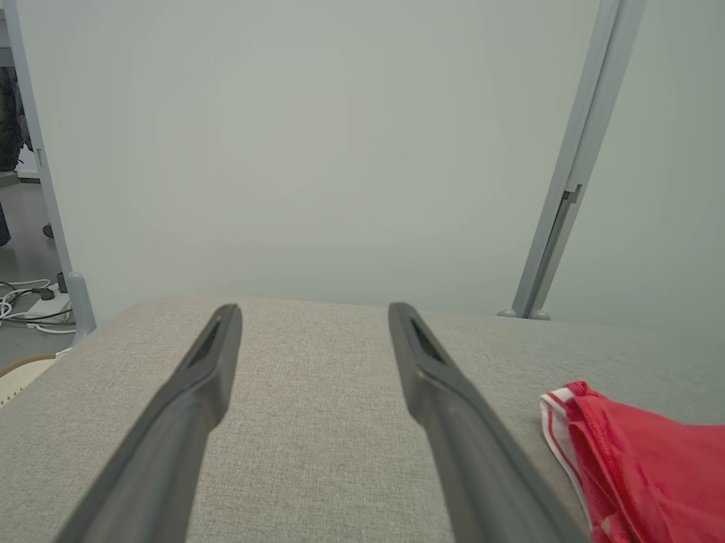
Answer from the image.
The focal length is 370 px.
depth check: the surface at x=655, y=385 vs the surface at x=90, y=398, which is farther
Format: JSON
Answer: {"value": "surface at x=655, y=385"}
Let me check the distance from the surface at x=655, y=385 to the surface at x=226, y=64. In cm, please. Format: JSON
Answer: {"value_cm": 76.3}
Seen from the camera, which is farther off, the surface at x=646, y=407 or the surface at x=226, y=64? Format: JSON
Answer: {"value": "surface at x=226, y=64"}
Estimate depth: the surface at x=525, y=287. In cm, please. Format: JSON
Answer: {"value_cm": 80.4}
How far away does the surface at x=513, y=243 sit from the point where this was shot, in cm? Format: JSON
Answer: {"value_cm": 76.4}
